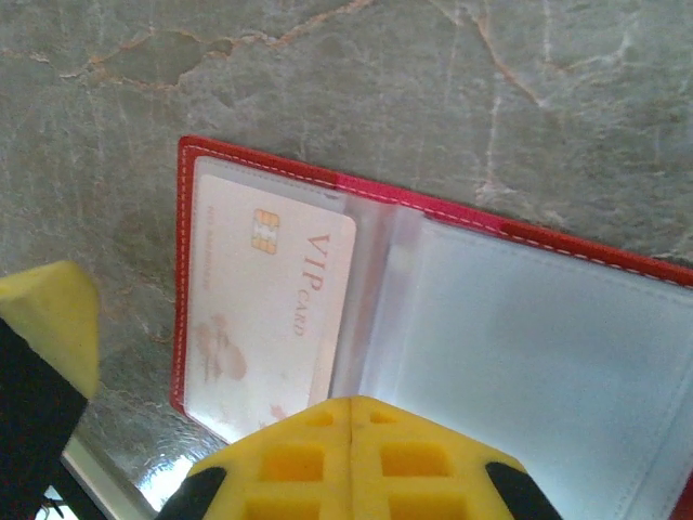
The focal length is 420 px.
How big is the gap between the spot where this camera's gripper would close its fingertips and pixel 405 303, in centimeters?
3.0

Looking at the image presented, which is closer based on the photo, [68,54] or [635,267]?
[635,267]

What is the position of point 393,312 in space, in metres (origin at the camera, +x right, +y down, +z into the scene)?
(0.011, 0.014, 0.110)

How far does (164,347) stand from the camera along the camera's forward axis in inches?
6.76

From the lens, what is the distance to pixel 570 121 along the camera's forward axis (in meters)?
0.08

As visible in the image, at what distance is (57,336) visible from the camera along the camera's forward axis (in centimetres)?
10.8

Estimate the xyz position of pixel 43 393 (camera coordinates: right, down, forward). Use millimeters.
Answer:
(-76, 34, 103)

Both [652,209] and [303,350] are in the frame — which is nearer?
[652,209]

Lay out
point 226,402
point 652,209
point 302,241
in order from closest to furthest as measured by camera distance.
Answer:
point 652,209 → point 302,241 → point 226,402

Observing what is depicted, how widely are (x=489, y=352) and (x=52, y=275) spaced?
0.12 m

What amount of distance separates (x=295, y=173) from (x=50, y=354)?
7.7cm

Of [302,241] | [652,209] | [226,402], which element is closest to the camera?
[652,209]

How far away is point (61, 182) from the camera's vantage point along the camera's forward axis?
18.7cm

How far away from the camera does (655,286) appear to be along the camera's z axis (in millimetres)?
79

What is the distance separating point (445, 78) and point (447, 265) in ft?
0.14

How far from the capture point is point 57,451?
0.11 metres

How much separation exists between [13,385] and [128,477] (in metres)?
0.15

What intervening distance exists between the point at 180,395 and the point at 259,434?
0.370 ft

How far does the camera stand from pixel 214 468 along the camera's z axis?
0.06 meters

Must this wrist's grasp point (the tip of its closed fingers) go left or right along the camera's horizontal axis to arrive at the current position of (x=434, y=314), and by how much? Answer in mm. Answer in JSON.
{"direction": "right", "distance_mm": 20}

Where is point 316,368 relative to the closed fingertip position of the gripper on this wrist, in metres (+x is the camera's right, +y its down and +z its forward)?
(-0.010, -0.002, 0.032)

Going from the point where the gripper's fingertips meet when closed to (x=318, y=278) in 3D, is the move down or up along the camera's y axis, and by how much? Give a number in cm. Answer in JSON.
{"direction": "up", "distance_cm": 2.9}

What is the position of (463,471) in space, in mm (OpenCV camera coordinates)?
(17, 32, 62)

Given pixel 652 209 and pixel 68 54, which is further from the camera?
pixel 68 54

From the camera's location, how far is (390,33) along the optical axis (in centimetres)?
9.7

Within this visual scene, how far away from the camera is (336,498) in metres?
0.06

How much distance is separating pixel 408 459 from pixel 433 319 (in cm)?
3.9
